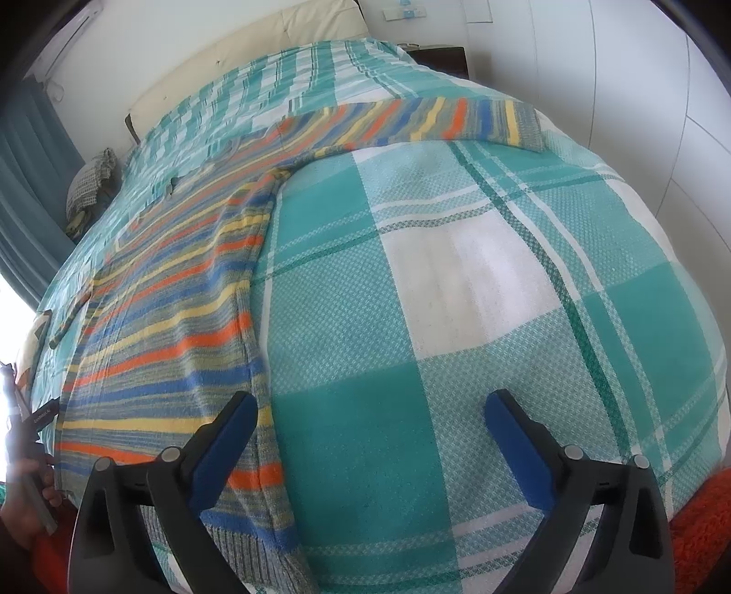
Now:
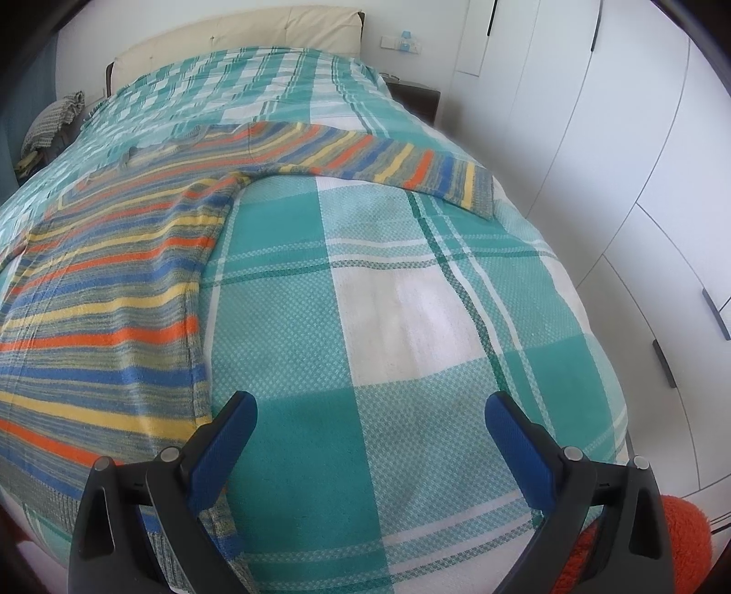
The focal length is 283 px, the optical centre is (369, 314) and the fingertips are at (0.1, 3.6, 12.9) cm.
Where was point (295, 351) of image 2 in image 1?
[351, 328]
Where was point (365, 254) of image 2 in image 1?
[413, 213]
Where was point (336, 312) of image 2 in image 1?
[391, 280]
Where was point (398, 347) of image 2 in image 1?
[462, 308]
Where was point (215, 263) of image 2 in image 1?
[265, 258]
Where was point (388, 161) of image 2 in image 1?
[421, 118]
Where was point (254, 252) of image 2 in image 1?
[300, 238]
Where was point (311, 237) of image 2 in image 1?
[355, 209]
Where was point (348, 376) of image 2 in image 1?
[409, 349]
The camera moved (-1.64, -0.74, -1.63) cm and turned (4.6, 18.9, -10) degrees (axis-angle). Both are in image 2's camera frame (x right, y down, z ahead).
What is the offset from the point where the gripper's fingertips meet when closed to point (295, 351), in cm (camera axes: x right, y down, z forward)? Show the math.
In image 1: (351, 328)
Lens distortion: small
With the camera's turn undone = (351, 328) rotated by (-4.6, -18.9, 10) degrees = (247, 341)
Shift in x = 247 - 295 = -48 px
Pixels from centre = 247 - 369 = -122 px
Depth = (focal length * move right - pixels from centre * move ahead) / shift = (283 * (-1.64) - (-122) * (-1.63)) / (-48) = (-464.12 - 198.86) / (-48) = -662.98 / (-48) = 13.8 cm
Right of the camera = (x - centre x) * depth / focal length = (295 - 369) * 13.8 / 283 = -3.6 cm
Down from the camera = (y - centre y) * depth / focal length = (351 - 314) * 13.8 / 283 = 1.8 cm
Offset = (right, down, depth) - fingertips = (-3.6, 1.8, 13.8) - (0.1, 3.6, 12.9) = (-3.7, -1.8, 0.9) cm
Is that point where the fingertips would close? maybe
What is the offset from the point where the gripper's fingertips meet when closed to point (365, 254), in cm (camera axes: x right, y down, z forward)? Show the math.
In image 1: (413, 213)
Lens distortion: too large to triangulate
Estimated depth ~ 18.8 cm
Right of the camera = (x - centre x) * depth / focal length = (365 - 369) * 18.8 / 283 = -0.3 cm
Down from the camera = (y - centre y) * depth / focal length = (254 - 314) * 18.8 / 283 = -4.0 cm
Offset = (right, down, depth) - fingertips = (-0.3, -4.0, 18.8) - (0.1, 3.6, 12.9) = (-0.4, -7.6, 5.9) cm
Is that point where the fingertips would close? no
